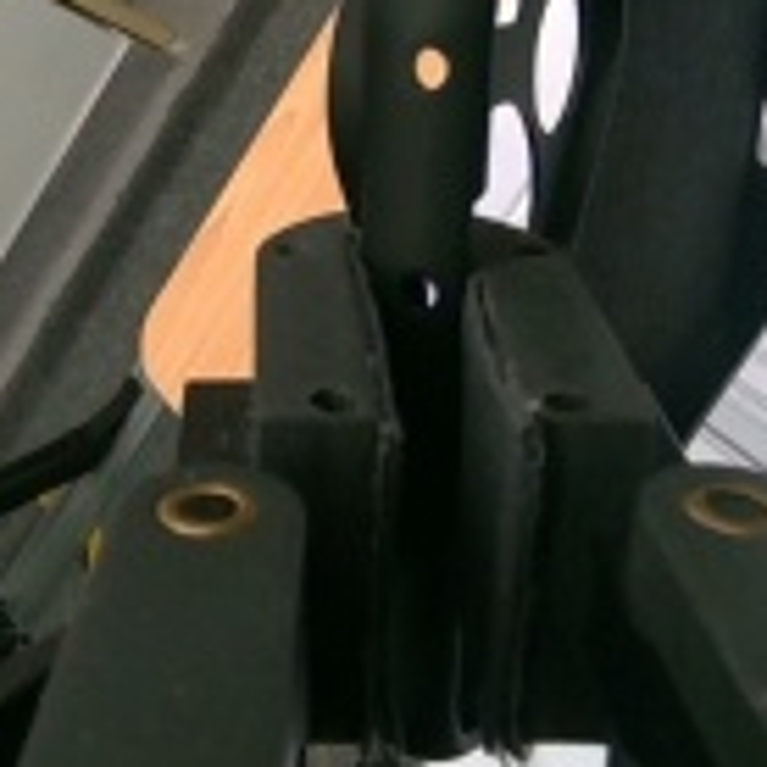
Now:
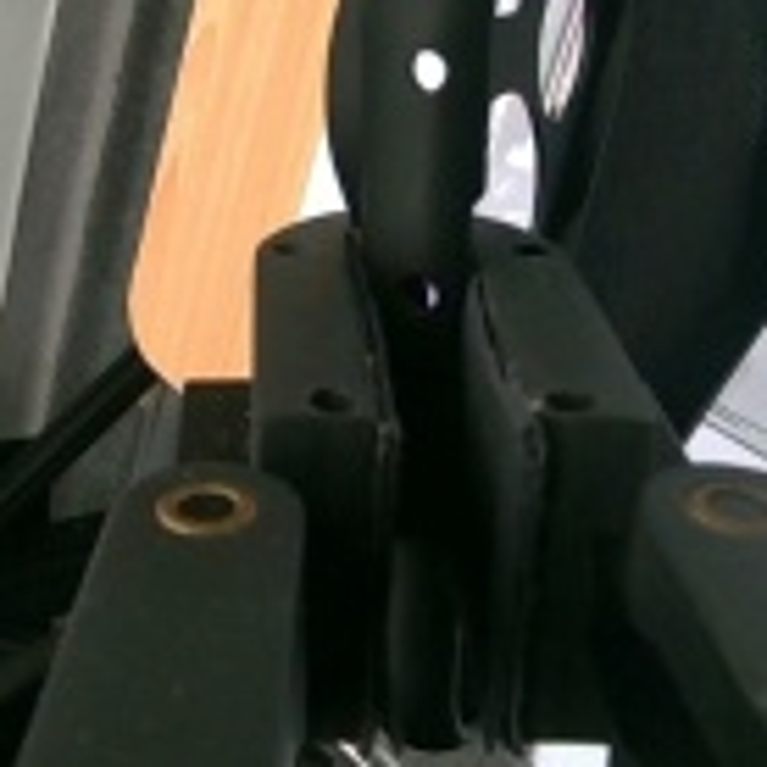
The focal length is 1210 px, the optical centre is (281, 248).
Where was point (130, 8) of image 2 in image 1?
[152, 137]
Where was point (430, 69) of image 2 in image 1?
moved
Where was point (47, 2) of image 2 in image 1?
[80, 107]
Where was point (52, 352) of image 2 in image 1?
out of view
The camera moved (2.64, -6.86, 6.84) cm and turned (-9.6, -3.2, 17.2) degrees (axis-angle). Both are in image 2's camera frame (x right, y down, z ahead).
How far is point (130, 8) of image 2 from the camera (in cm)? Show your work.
In image 1: (152, 137)
Lens distortion: small
Without the rotation = (152, 137) rotated by (9.6, 3.2, -17.2) degrees = (158, -34)
Disparity in y = -34 - 8 = -42 px
Pixels from centre = -34 - 248 = -282 px
Depth = (focal length * move down - pixels from centre * move ahead) / disparity = (1210 * (-6.86) - (-282) * 6.84) / (-42) = (-8300.6 - (-1928.88)) / (-42) = -6371.72 / (-42) = 151.7 cm
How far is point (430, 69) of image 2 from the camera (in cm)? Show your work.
In image 1: it moved, so can't triangulate
Depth ≈ 9.2 cm
